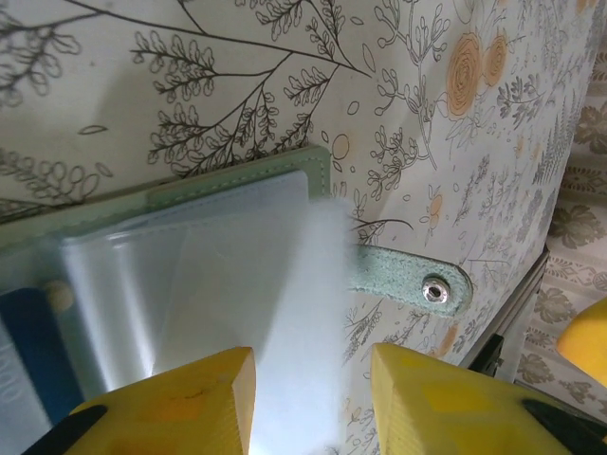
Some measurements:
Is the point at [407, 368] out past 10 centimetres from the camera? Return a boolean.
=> False
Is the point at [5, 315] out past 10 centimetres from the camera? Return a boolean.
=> False
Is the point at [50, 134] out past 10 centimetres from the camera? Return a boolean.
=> False
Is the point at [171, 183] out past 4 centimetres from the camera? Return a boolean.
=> True
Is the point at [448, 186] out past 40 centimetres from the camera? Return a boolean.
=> False
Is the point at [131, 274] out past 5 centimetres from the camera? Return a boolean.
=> True
